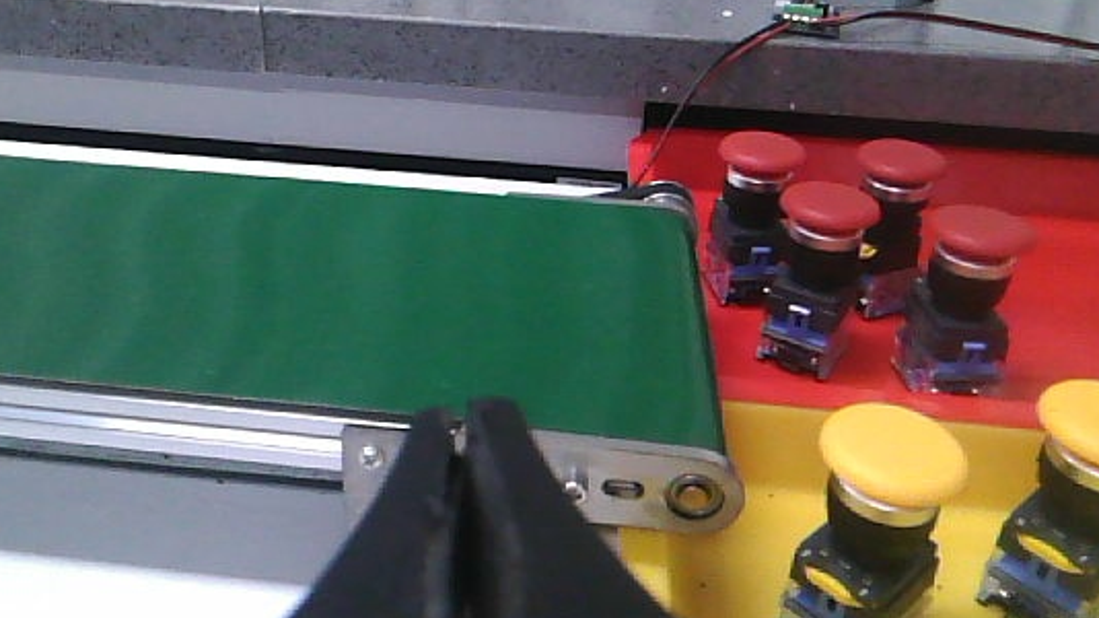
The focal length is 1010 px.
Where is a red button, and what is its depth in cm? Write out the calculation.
Location: (828, 209)
Opposite edges: (783, 209), (879, 209)
Size in pixels = 879 - 783 = 96 px
Real size ≈ 3.7 cm
Depth = focal length * real size / size in pixels = 1010 * 3.7 / 96 = 38.9 cm
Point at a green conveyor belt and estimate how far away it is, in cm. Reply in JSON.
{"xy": [276, 291], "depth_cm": 35.4}
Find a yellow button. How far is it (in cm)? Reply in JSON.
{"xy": [888, 452], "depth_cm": 27.3}
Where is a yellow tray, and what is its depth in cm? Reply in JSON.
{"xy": [719, 579], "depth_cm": 33.2}
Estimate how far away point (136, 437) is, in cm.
30.4
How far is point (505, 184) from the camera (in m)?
0.598
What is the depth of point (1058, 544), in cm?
29.6
